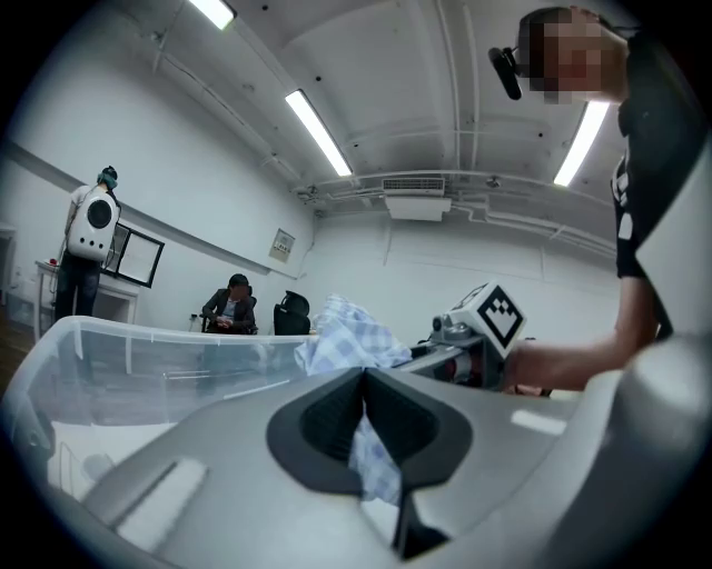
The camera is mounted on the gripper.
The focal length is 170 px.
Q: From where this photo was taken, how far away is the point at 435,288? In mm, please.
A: The point at 435,288 sits about 2460 mm away.
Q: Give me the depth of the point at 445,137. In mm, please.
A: About 1569 mm.
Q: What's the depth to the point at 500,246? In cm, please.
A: Close to 219.1 cm.
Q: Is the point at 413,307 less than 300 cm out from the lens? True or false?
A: true
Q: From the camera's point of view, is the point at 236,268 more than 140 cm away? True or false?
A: true
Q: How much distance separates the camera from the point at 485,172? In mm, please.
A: Roughly 1471 mm.
